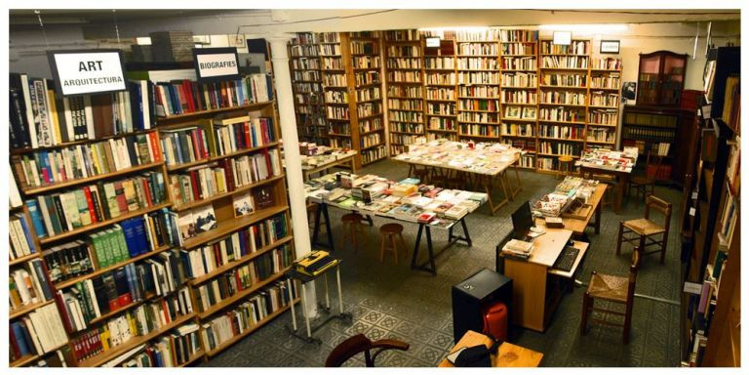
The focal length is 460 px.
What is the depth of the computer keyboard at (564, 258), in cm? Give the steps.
Opposite edges: (572, 246), (560, 270)
Real size ~ 26.1 cm
Size in pixels = sqrt((572 - 560)**2 + (270 - 246)**2) = 27 px
Distance from the camera = focal length * real size / size in pixels = 460 * 26.1 / 27 = 444.7 cm
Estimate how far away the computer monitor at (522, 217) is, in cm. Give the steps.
Opposite edges: (519, 206), (525, 237)
Real size ~ 31.1 cm
Size in pixels = sqrt((525 - 519)**2 + (237 - 206)**2) = 32 px
Distance from the camera = focal length * real size / size in pixels = 460 * 31.1 / 32 = 447.1 cm
